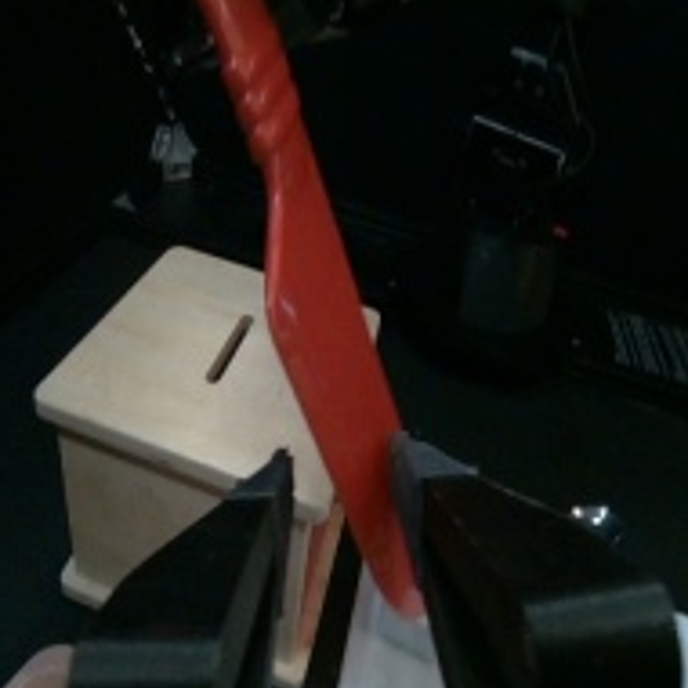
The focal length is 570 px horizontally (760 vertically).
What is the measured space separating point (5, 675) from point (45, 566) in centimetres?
5.4

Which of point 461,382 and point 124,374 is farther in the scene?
point 461,382

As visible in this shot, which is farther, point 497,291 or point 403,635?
point 497,291

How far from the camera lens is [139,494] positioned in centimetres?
27.9

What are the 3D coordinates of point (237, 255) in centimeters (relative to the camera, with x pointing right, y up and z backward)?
(-11.6, 7.2, -61.7)

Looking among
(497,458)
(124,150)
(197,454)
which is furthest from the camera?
(124,150)

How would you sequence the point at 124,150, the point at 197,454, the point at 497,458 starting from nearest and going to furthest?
the point at 197,454, the point at 497,458, the point at 124,150

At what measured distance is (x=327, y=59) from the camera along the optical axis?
67.9cm

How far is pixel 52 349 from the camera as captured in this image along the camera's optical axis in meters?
0.465

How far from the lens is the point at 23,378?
0.434 m

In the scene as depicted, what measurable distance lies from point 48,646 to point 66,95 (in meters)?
0.396

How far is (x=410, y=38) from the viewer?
0.654 metres

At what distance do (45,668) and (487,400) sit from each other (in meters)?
0.376

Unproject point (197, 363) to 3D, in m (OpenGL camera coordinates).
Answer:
(-0.078, -0.008, -0.301)

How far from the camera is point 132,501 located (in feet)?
0.924

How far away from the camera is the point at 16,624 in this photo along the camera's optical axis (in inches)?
11.91

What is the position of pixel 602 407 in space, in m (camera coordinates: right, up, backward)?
(0.242, -0.045, -0.533)

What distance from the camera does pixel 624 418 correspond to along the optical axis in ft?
1.727

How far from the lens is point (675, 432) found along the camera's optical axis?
0.525 metres

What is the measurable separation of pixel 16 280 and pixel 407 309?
361mm

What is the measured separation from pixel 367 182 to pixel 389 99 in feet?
0.266

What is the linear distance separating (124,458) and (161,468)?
20 mm

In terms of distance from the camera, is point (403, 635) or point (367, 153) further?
point (367, 153)
